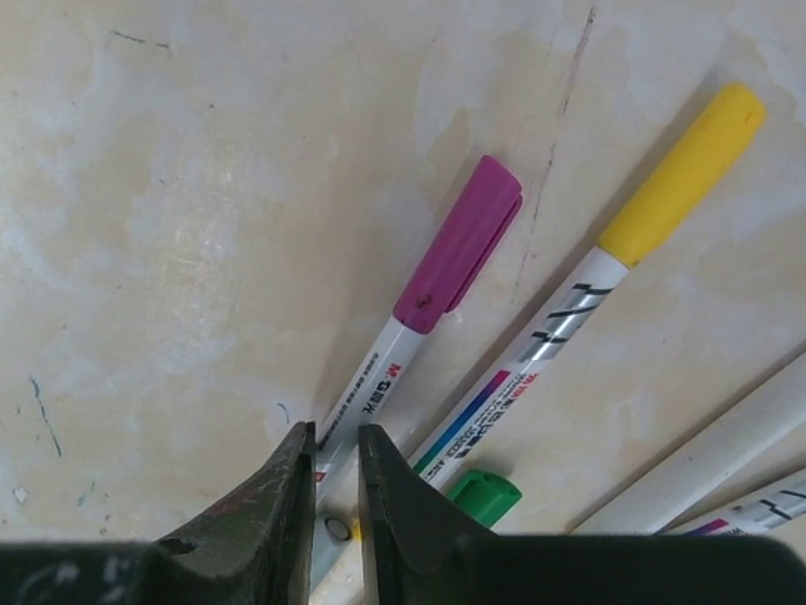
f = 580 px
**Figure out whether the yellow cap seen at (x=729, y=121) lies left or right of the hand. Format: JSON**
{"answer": "right"}

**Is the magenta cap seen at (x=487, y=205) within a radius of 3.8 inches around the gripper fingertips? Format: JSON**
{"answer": true}

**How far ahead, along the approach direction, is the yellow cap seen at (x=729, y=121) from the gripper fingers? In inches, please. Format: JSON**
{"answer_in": 1.4}

